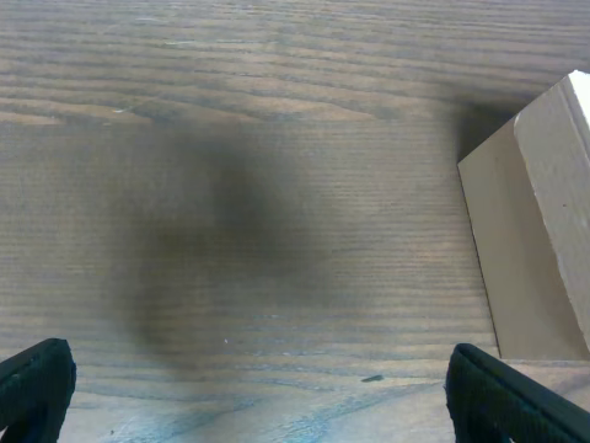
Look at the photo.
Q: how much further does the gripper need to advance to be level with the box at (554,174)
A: About 11.9 cm.
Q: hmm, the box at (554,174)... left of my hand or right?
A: Right.
